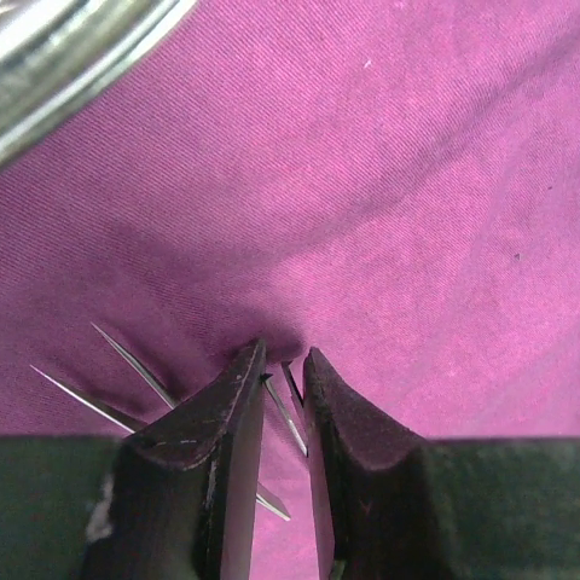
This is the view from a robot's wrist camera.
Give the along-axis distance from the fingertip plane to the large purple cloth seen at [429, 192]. Around 3.4 centimeters
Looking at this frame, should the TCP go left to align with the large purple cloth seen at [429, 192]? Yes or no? No
